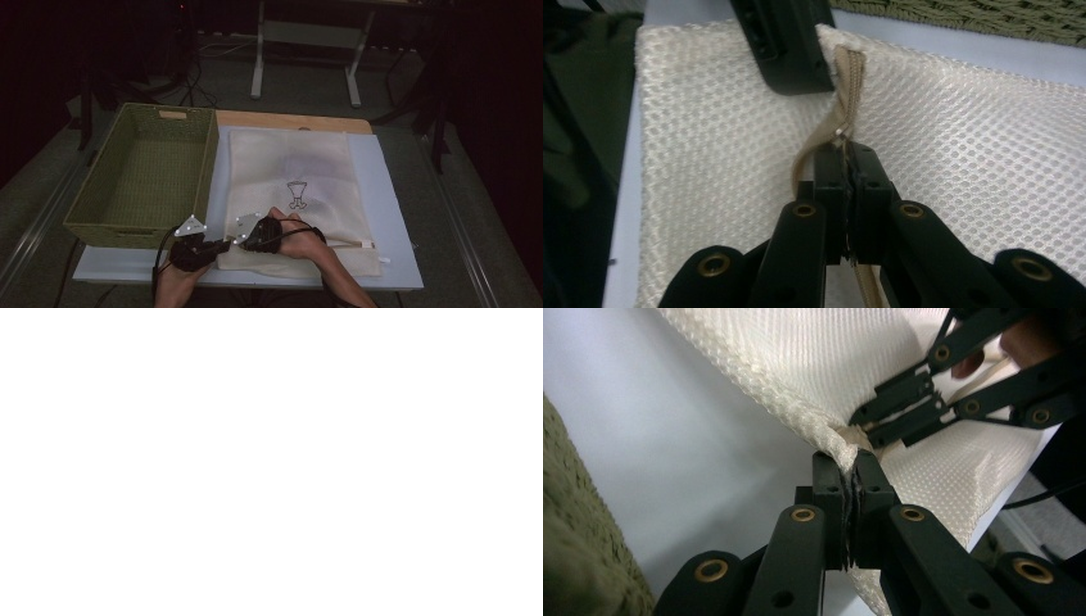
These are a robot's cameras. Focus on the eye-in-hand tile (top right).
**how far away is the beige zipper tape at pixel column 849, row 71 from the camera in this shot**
9.7 centimeters

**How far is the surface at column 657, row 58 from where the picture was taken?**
12.1 centimeters

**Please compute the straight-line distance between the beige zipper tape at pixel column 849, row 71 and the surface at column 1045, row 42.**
18.9 centimeters

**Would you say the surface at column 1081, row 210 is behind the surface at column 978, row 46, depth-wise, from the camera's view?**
no

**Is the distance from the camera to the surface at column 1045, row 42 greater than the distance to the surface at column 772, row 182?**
yes

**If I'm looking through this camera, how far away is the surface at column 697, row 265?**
5.6 centimeters

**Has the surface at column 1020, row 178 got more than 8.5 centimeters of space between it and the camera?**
yes

